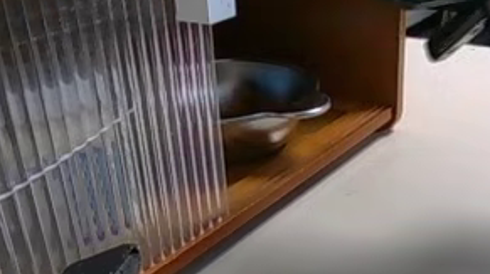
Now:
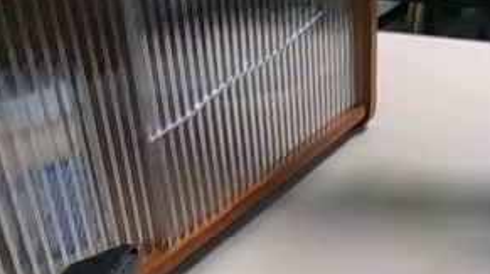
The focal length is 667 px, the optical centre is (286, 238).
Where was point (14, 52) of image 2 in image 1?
[36, 44]
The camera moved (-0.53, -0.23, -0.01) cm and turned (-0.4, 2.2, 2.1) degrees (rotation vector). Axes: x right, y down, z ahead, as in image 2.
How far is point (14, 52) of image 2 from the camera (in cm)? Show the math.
Same point in image 1: (36, 44)
Lens distortion: small
With the camera's turn undone = (36, 44) rotated by (0.4, -2.2, -2.1) degrees = (-1, 46)
Parallax in x = -1 - 14 = -15 px
Pixels from centre = -1 - 286 = -287 px
Depth = (focal length * move right - pixels from centre * move ahead) / parallax = (667 * (-0.53) - (-287) * (-0.01)) / (-15) = (-353.51 - 2.87) / (-15) = -356.38 / (-15) = 23.8 cm
